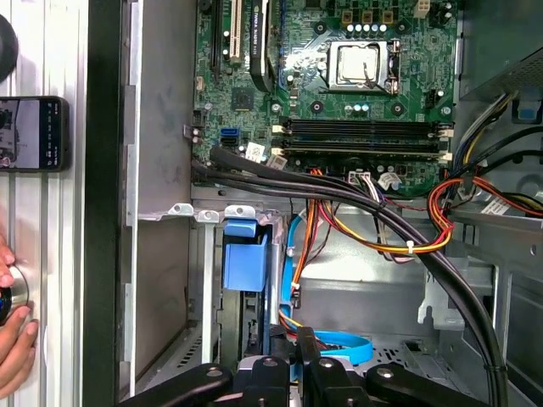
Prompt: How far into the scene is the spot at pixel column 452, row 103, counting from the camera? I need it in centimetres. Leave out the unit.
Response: 31.5

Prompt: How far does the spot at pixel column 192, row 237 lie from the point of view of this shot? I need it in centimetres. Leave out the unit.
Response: 34.9

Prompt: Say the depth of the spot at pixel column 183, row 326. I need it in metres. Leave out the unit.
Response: 0.324

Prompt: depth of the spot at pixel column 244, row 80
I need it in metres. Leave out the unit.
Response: 0.324

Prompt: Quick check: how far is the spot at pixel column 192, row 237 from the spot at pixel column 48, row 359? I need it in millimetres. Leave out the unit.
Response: 221

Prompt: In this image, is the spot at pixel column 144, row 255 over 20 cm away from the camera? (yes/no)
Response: Yes.

